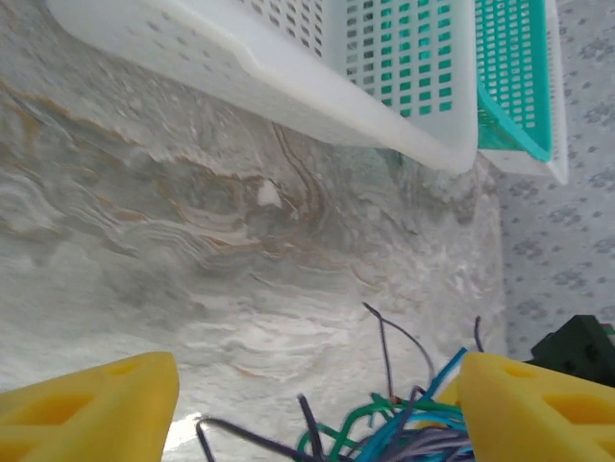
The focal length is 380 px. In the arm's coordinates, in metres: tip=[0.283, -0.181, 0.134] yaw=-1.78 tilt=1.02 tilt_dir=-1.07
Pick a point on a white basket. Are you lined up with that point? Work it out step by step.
White basket: pixel (284, 60)
Spot straight below the gripper: (111, 334)
Error right in the image ~ 0.001 m
Error up in the image ~ 0.089 m
Image right, in the arm's axes = (cos(yaw), sin(yaw)) = (cos(-1.78), sin(-1.78)) = (-0.208, -0.978)
Image up, in the arm's axes = (-sin(yaw), cos(yaw)) = (0.978, -0.208)
Move = error right * image right + error up * image up = 0.001 * (-0.208, -0.978) + 0.089 * (0.978, -0.208) = (0.087, -0.019) m
Goal = tip + move = (0.283, -0.181) + (0.087, -0.019) = (0.370, -0.200) m
Distance to move = sqrt(0.087**2 + (-0.019)**2) = 0.089 m
Lined up (within 0.02 m)? 0.089 >= 0.02, so no
